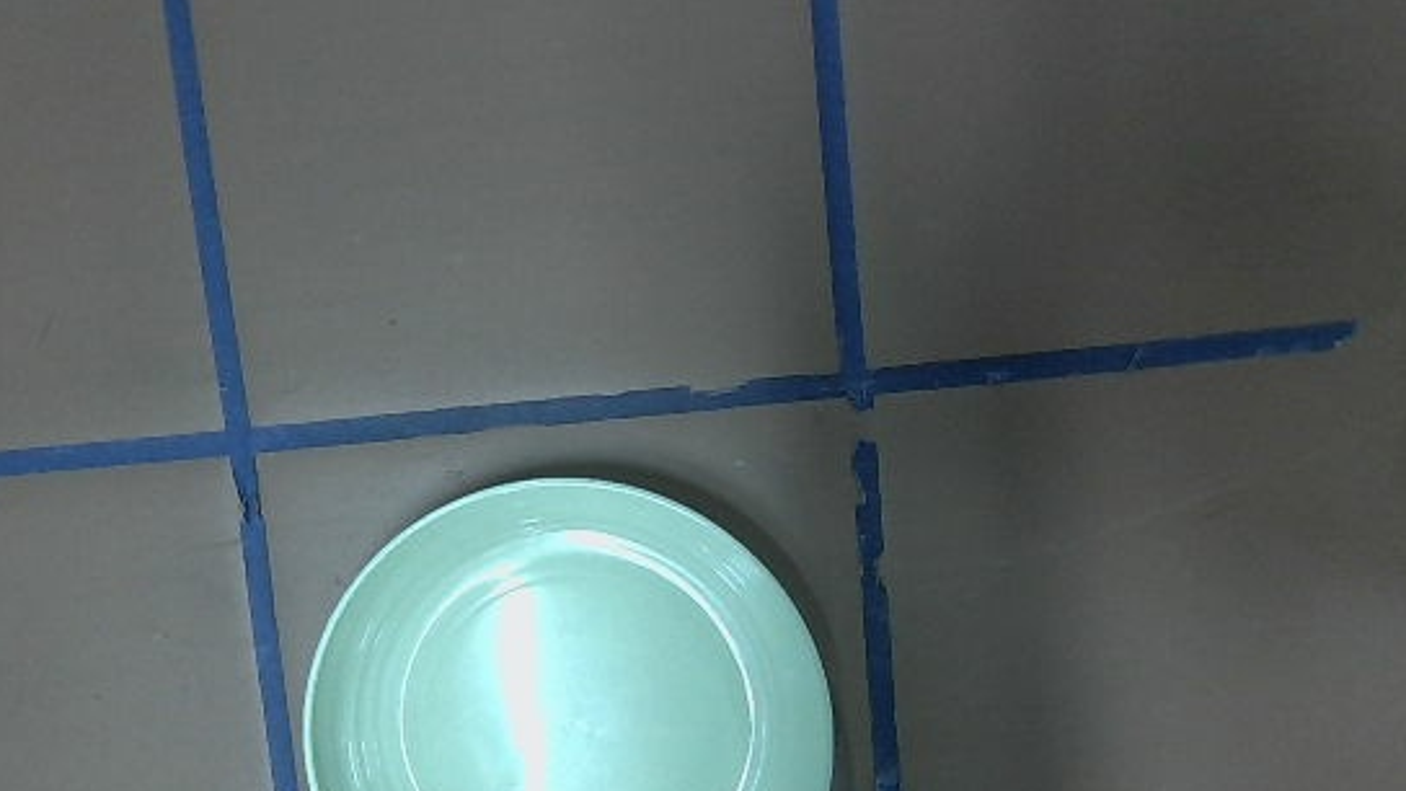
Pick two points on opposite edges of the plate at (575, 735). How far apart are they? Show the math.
Physical size ≈ 20.8 cm
Edge pixels: (303, 738), (833, 738)
Size in the image = 833 - 303 = 530 px
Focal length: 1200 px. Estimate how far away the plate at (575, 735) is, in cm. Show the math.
Distance from the camera = focal length · physical size / size in the image = 1200 · 20.8 / 530 = 47.1 cm
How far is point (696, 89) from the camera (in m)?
0.449
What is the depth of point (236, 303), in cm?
46.6
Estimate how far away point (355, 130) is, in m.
0.455
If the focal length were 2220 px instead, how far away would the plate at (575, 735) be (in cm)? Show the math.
Distance from the camera = focal length · physical size / size in the image = 2220 · 20.8 / 530 = 87.1 cm
